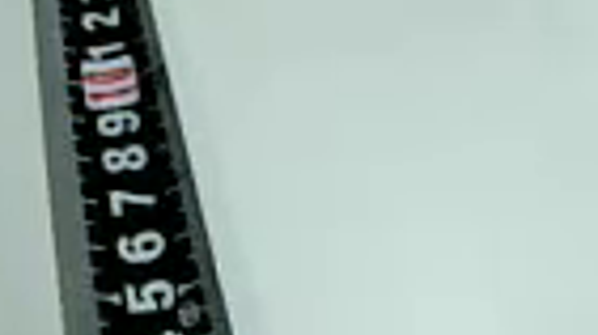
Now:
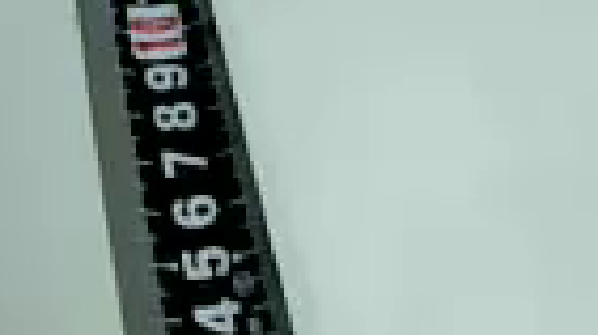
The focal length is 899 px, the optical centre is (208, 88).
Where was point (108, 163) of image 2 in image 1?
out of view
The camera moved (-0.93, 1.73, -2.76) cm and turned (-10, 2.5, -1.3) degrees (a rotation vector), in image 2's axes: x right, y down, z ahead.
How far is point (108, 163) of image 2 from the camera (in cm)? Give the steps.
Same point in image 1: out of view, so can't triangulate
Depth by eye ≈ 17.7 cm
